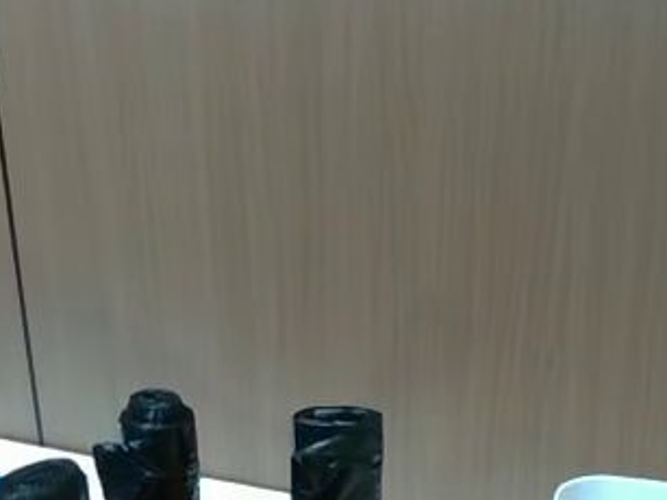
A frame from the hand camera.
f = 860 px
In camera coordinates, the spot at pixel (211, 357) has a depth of 66.6 cm.
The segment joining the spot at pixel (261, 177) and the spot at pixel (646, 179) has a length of 26.1 cm.
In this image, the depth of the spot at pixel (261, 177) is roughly 61.5 cm.
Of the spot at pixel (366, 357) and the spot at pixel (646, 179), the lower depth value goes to the spot at pixel (646, 179).
